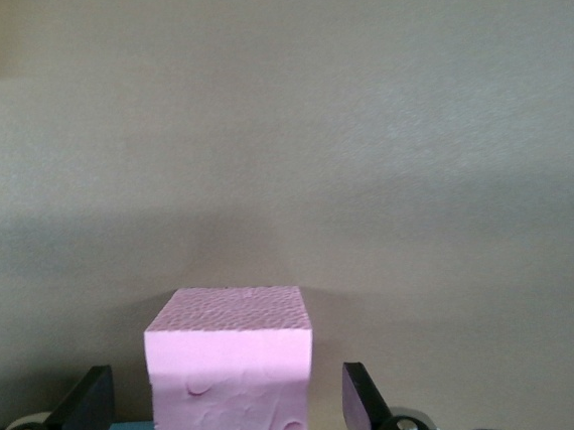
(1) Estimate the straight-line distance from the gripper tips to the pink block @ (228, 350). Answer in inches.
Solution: 1.4
